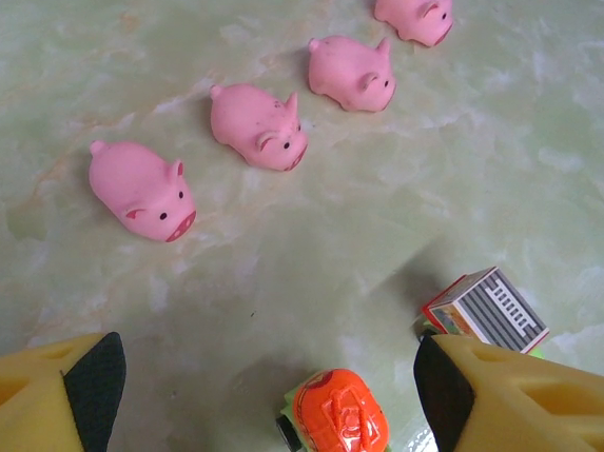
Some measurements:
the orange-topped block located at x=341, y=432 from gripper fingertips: 6 centimetres
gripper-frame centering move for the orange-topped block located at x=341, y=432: right 2 centimetres, down 5 centimetres
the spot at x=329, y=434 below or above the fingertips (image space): below
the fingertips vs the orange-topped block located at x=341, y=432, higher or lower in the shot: higher
